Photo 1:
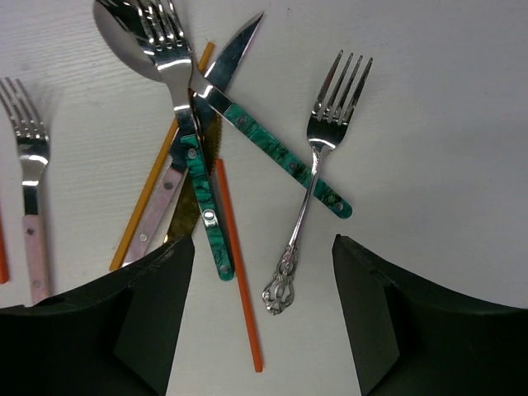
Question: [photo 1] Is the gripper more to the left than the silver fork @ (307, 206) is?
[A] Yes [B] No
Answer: [A] Yes

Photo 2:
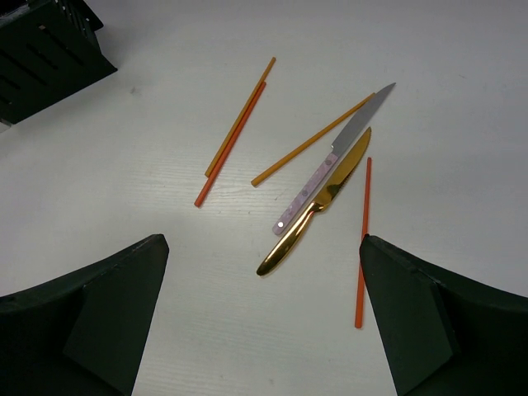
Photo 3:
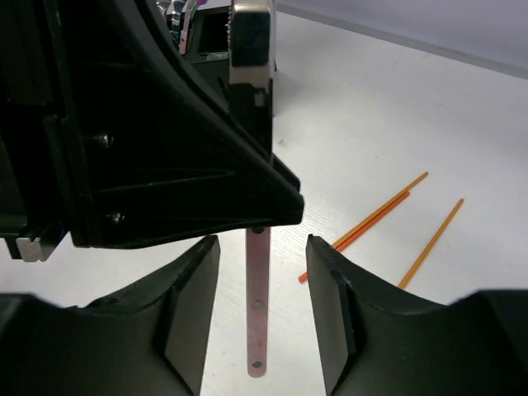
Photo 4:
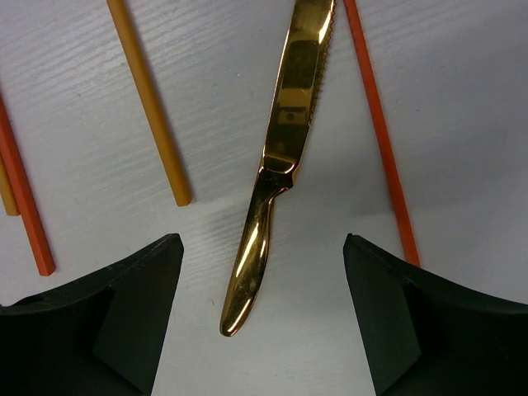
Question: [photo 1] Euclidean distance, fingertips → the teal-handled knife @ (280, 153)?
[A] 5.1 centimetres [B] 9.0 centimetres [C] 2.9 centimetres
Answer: [B] 9.0 centimetres

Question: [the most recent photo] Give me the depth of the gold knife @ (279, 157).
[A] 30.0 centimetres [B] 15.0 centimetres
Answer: [B] 15.0 centimetres

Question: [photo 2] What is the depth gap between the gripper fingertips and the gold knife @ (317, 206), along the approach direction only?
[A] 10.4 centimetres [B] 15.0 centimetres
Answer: [B] 15.0 centimetres

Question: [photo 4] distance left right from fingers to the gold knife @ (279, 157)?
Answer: right by 0.8 centimetres

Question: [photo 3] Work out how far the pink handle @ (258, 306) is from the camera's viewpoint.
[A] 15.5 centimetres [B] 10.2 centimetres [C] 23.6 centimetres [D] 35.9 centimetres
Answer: [A] 15.5 centimetres

